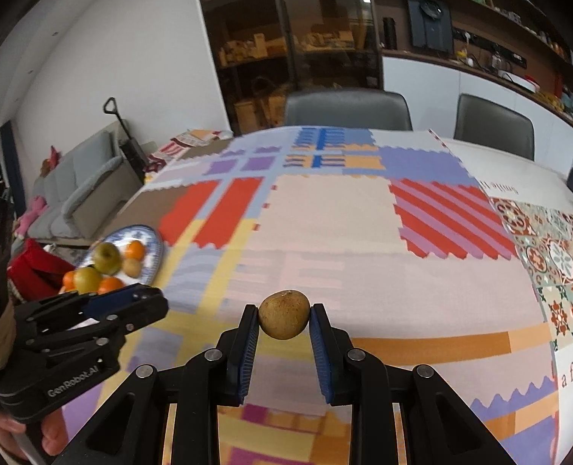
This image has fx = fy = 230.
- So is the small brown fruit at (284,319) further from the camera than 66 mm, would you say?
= Yes
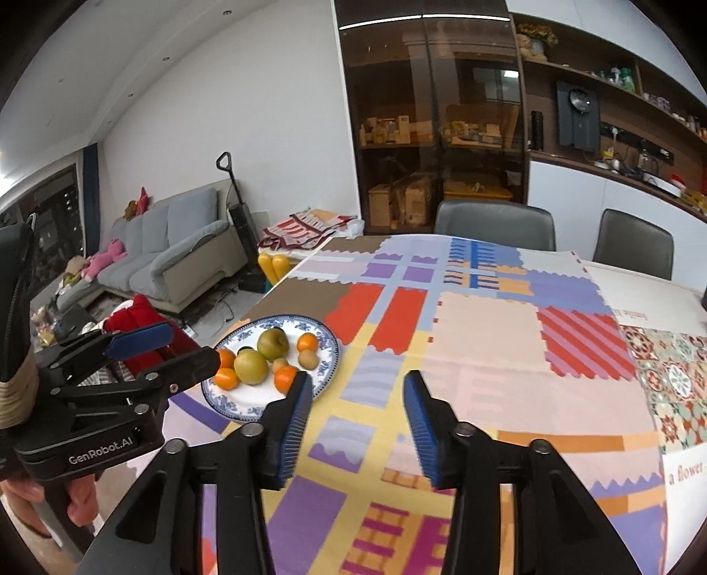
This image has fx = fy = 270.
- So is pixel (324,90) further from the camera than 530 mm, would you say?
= Yes
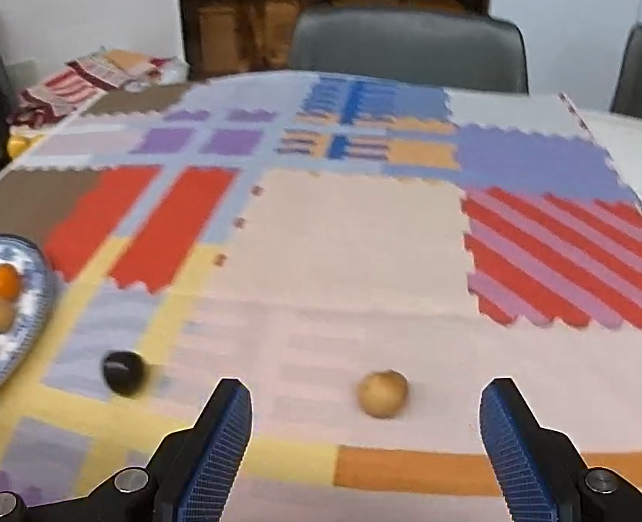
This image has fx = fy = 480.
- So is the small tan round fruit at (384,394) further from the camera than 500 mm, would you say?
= No
